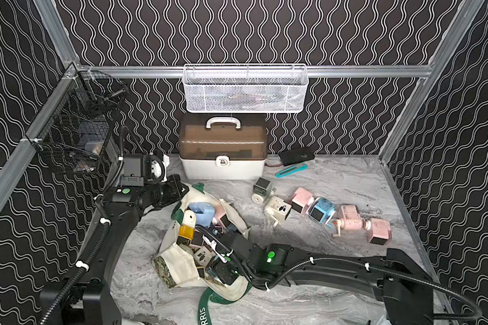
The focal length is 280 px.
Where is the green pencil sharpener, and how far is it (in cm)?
(262, 188), 101.5 cm
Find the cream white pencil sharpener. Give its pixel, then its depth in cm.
(276, 209), 100.3 cm
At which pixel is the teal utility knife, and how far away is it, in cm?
(288, 170), 117.0 cm
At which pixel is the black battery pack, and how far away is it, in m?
(292, 157), 1.201 m
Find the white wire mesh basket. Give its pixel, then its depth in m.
(265, 88), 1.035 m
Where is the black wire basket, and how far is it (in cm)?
(72, 135), 95.3 cm
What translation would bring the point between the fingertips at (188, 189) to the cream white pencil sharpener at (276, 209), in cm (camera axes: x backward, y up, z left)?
-16.9, -7.3, -28.6
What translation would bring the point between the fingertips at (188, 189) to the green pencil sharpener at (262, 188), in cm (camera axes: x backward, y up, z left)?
-18.1, 0.1, -23.6
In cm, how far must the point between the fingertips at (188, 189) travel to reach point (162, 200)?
12.8
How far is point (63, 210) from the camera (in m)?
0.910
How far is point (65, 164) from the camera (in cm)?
91.0
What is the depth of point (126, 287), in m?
0.874
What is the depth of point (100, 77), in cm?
94.1
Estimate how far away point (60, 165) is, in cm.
88.6
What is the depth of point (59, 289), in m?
0.417
